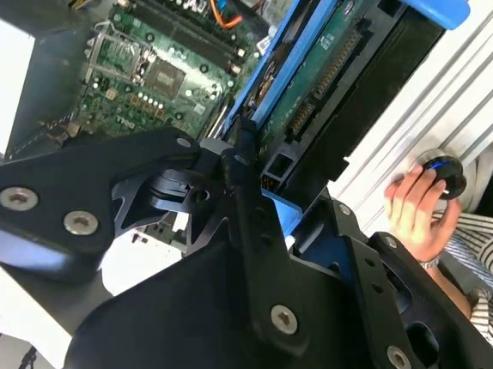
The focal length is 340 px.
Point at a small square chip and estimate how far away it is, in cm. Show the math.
Location: (164, 77)
Endpoints: (149, 70), (179, 85)
Apparent size = √((179 - 149)² + (85 - 70)²) = 34 px
Real size ≈ 4.2 cm
Distance = focal length · real size / apparent size = 340 · 4.2 / 34 = 42.0 cm
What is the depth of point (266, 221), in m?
0.092
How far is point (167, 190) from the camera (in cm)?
11.1
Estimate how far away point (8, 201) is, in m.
0.066
